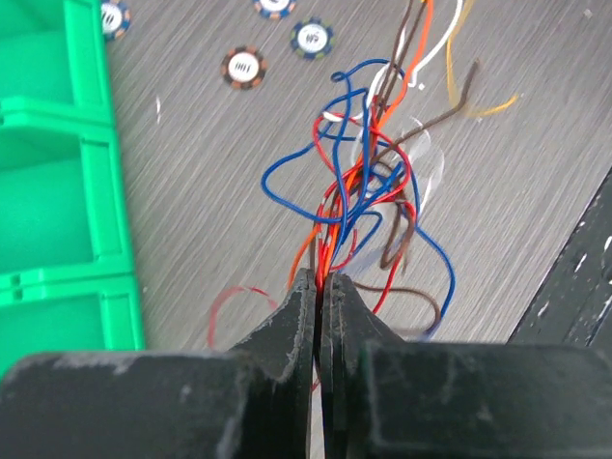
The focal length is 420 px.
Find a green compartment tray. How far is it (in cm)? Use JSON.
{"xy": [27, 219], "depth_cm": 35.5}
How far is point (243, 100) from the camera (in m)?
0.38
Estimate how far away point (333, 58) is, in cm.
38.7
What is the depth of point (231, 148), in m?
0.37
